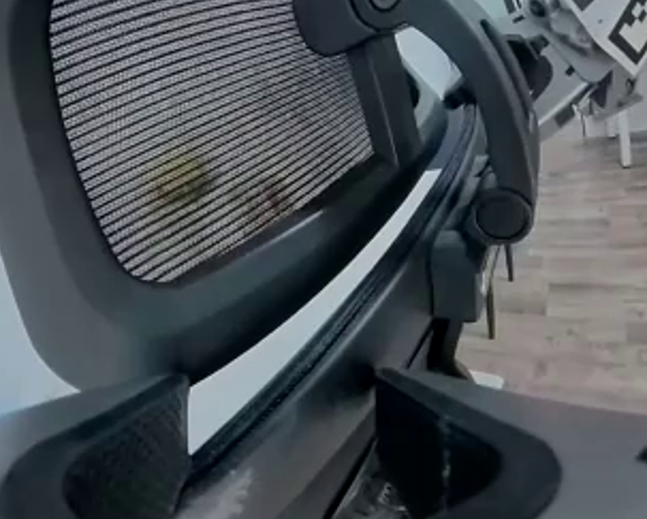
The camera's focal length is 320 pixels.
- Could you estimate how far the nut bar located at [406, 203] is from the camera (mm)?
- can't see any nut bar
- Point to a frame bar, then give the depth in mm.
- [336, 372], 93mm
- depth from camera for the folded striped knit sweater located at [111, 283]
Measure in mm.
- not in this picture
